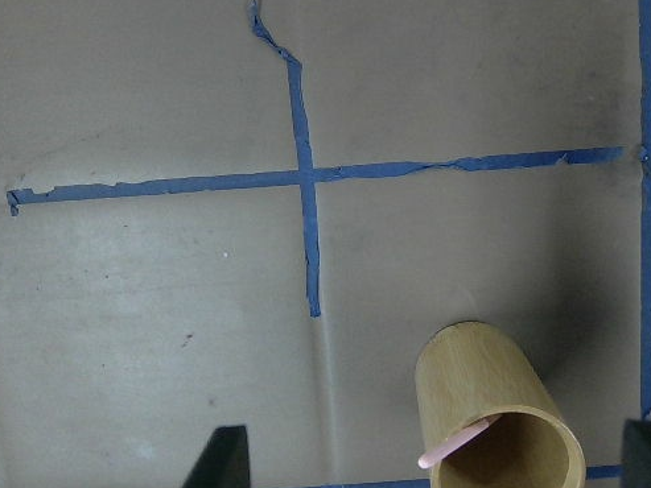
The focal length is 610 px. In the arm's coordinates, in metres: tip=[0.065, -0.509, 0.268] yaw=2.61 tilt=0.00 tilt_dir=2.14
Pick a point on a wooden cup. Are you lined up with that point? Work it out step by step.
Wooden cup: at (514, 480)
Spot straight below the gripper: (404, 262)
Gap right in the image ≈ 0.064 m
Gap up in the image ≈ -0.123 m
Image right, in the arm's axes = (cos(yaw), sin(yaw)) = (cos(2.61), sin(2.61)) = (-0.862, 0.507)
Image up, in the arm's axes = (-sin(yaw), cos(yaw)) = (-0.507, -0.862)
Move = gap right × image right + gap up × image up = 0.064 × (-0.862, 0.507) + (-0.123) × (-0.507, -0.862) = (0.007, 0.138) m
Target = tip + move = (0.065, -0.509) + (0.007, 0.138) = (0.072, -0.371) m
Distance to move = √(0.007² + 0.138²) = 0.138 m
Lined up (within 0.02 m)? 0.138 ≥ 0.02, so no
